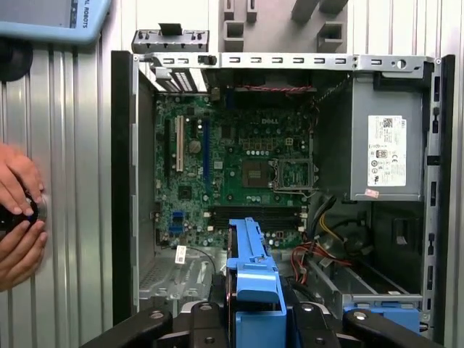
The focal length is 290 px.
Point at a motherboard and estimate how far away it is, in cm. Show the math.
Pixel: (229, 162)
Opposite edges: (156, 171), (316, 174)
Apparent size = sqrt((316 - 156)^2 + (174 - 171)^2) = 160 px
Real size: about 24.8 cm
Depth = focal length * real size / apparent size = 290 * 24.8 / 160 = 45.0 cm
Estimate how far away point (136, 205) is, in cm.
30.6
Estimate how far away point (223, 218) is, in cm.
45.3
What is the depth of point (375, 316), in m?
0.10
